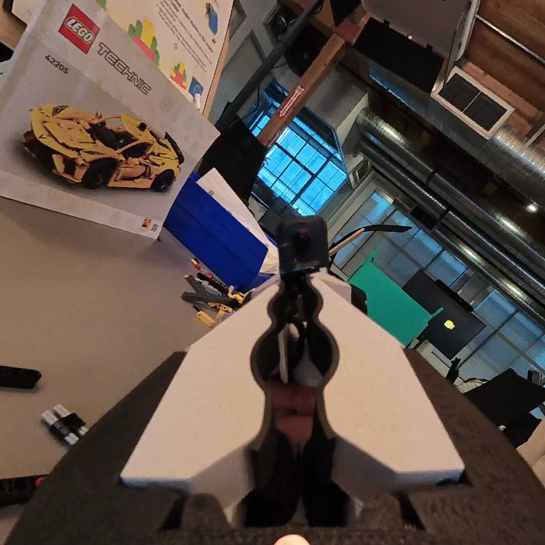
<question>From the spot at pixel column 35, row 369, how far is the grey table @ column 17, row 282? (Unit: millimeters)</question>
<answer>89</answer>
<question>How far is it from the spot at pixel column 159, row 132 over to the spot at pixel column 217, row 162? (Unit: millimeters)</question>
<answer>1106</answer>
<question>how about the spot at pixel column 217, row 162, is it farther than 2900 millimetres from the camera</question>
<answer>Nope.</answer>
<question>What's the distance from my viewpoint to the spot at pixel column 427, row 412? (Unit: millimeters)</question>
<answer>71</answer>
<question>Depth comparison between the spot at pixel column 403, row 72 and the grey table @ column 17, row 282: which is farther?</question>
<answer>spot at pixel column 403, row 72</answer>
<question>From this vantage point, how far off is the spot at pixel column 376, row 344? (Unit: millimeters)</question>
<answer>93</answer>
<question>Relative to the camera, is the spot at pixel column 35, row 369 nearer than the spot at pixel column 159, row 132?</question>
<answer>Yep.</answer>
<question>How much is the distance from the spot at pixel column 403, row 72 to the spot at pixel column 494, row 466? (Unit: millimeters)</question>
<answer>1006</answer>
